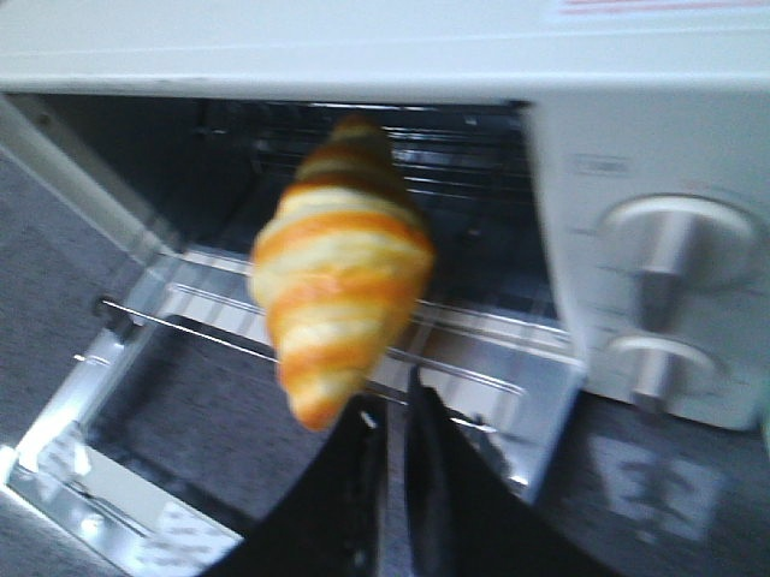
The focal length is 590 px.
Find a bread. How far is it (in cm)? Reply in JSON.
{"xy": [343, 255], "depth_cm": 23.2}
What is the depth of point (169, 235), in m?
0.383
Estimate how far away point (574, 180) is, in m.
0.147
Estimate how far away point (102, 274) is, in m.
0.478
